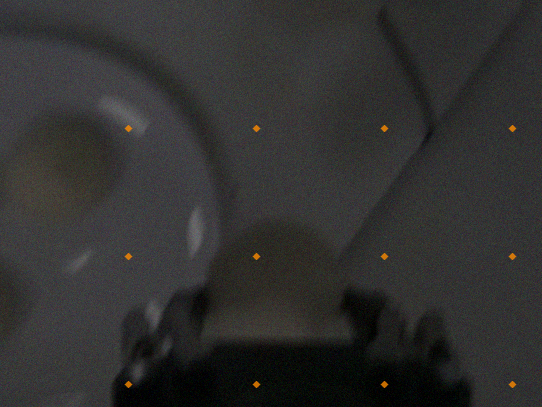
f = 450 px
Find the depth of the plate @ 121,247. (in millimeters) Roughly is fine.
414 millimeters.

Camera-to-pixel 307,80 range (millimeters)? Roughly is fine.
459 millimeters.

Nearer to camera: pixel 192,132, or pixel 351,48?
Pixel 192,132.

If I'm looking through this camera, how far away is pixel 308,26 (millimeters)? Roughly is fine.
447 millimeters.

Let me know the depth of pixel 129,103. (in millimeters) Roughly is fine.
375 millimeters.

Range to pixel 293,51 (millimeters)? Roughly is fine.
446 millimeters.

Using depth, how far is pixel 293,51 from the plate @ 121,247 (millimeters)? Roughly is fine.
254 millimeters.

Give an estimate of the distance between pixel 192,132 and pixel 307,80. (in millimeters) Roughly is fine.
139 millimeters.

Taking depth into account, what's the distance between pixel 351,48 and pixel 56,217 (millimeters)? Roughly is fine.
335 millimeters.

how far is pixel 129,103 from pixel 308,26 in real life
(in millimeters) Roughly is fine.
197 millimeters.

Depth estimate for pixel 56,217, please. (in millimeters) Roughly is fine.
385 millimeters.

